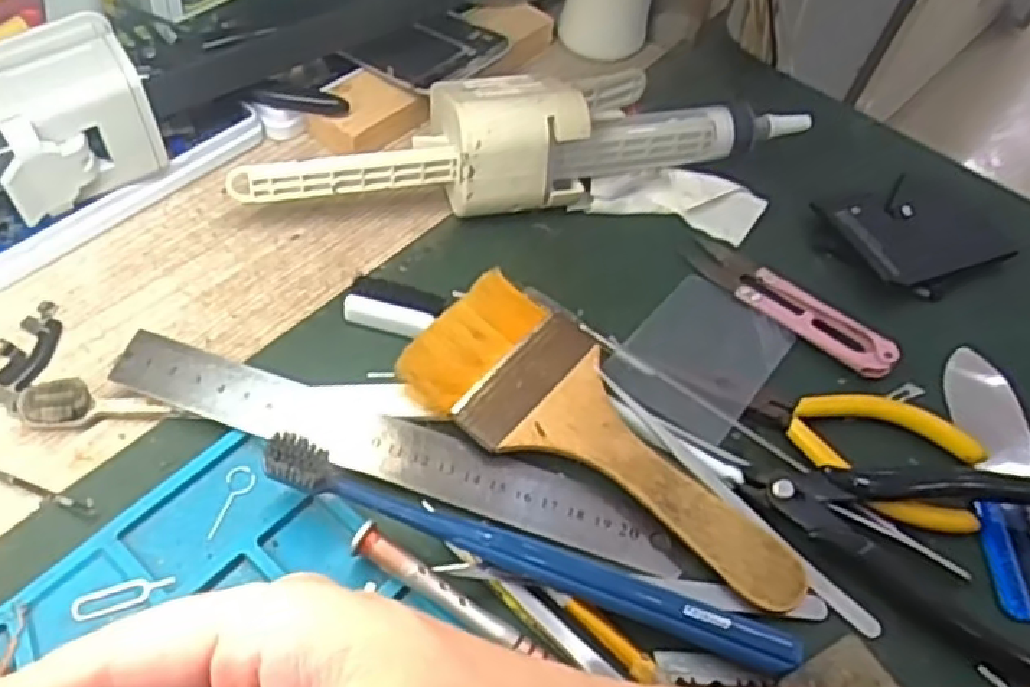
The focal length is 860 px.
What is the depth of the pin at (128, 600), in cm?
28.5
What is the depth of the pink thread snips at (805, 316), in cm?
38.2
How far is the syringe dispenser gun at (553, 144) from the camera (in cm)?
40.3
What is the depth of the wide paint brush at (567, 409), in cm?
32.6
